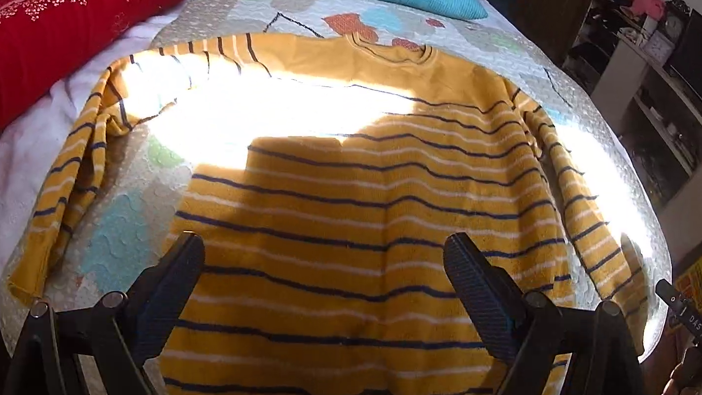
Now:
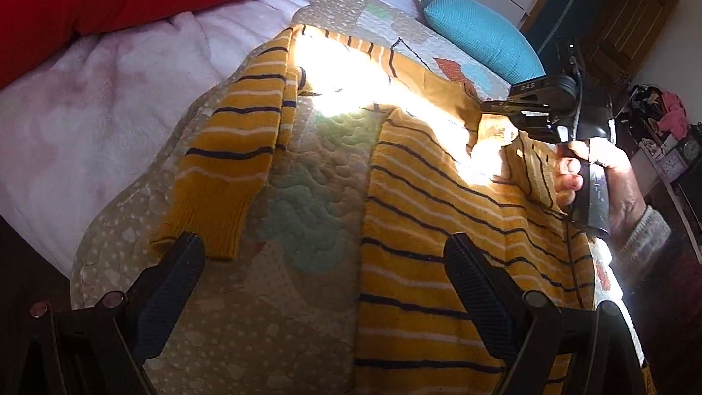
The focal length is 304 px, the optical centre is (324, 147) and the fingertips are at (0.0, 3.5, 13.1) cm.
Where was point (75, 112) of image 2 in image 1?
out of view
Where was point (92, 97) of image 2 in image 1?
out of view
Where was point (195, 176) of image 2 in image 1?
[31, 234]
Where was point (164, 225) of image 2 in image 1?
[15, 276]
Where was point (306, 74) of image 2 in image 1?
[125, 106]
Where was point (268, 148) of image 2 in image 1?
[63, 198]
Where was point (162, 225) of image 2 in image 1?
[14, 276]
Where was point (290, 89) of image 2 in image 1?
[98, 131]
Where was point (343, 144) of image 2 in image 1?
[169, 160]
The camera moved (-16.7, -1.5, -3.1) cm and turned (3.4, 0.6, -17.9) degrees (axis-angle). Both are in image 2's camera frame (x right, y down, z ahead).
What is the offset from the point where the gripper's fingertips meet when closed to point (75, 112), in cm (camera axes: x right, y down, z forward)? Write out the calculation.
Same point in image 1: out of view, so can't triangulate
Estimated depth ≈ 18.6 cm
Right of the camera ≈ -20.5 cm
Down from the camera ≈ -2.9 cm
Offset = (right, down, depth) − fingertips = (-20.5, -2.9, 18.6) − (0.0, 3.5, 13.1) = (-20.5, -6.4, 5.5) cm
Between the fingers? no
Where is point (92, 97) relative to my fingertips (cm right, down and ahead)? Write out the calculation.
Same point in image 1: out of view, so can't triangulate
Estimated depth ≈ 20.4 cm
Right of the camera ≈ -20.1 cm
Down from the camera ≈ -4.3 cm
Offset = (right, down, depth) − fingertips = (-20.1, -4.3, 20.4) − (0.0, 3.5, 13.1) = (-20.1, -7.8, 7.3) cm
Between the fingers? no
